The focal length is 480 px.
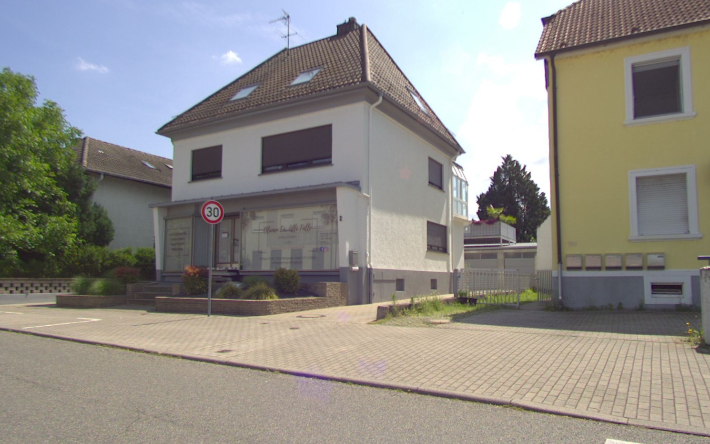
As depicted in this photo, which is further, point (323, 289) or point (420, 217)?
point (420, 217)

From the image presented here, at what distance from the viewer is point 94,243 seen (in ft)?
79.5

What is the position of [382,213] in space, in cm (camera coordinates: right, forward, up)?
(103, 1765, 29)

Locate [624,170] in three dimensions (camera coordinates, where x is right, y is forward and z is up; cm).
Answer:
(720, 1253, 135)

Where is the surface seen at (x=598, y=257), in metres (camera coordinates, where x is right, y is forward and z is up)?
(6.52, 12.51, -0.92)

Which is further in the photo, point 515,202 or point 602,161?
point 515,202

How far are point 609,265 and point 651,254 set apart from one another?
101 centimetres

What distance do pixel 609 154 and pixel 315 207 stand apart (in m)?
9.33

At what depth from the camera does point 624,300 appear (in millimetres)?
12139

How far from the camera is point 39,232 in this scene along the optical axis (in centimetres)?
2060

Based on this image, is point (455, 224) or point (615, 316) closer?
point (615, 316)

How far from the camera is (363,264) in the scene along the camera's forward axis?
641 inches

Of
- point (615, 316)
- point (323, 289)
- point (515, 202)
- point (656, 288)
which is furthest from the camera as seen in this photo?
point (515, 202)

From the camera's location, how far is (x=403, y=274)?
18751 millimetres

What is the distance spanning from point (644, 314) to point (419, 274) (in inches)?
394

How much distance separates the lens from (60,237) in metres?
21.0

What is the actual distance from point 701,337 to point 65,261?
23.2 meters

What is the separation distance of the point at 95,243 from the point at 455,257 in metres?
18.3

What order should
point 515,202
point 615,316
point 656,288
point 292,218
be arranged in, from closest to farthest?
point 615,316
point 656,288
point 292,218
point 515,202

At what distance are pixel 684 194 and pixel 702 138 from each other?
1.39 metres

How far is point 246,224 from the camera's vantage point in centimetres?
1846

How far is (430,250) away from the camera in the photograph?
21868 millimetres

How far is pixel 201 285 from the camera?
14158 mm
